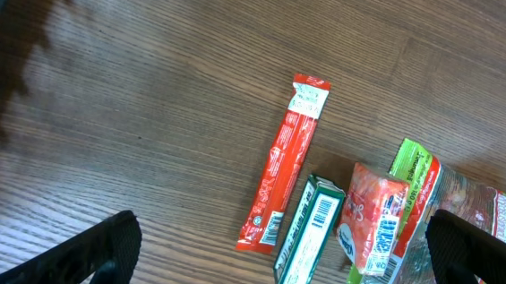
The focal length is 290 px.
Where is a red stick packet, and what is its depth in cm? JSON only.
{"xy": [287, 152], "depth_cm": 23.9}
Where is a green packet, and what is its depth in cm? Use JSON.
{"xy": [319, 206], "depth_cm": 22.3}
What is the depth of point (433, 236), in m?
0.092
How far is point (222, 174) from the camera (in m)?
0.239
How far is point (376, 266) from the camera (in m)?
0.216
